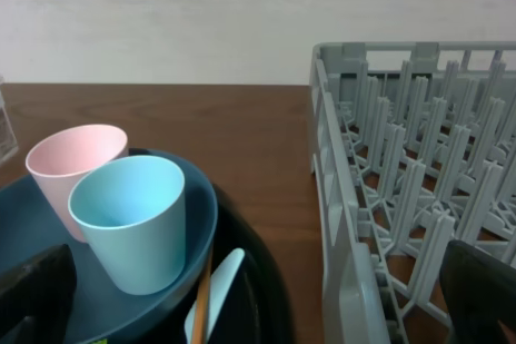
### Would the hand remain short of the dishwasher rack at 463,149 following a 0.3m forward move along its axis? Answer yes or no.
No.

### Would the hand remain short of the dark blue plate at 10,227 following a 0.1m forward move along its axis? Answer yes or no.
Yes.

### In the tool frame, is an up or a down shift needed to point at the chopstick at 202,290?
down

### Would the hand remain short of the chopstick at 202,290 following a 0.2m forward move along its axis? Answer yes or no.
No.

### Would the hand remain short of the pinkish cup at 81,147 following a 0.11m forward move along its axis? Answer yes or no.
Yes.

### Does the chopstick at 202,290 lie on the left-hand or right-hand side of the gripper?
left

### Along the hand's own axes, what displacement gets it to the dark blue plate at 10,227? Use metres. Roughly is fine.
0.21 to the left, 0.12 down, 0.17 forward

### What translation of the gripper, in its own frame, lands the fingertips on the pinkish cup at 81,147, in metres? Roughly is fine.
0.15 to the left, 0.06 down, 0.20 forward

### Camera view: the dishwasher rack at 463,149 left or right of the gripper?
right

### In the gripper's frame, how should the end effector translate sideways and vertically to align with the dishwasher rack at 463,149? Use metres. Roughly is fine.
0.17 to the right, 0.06 down

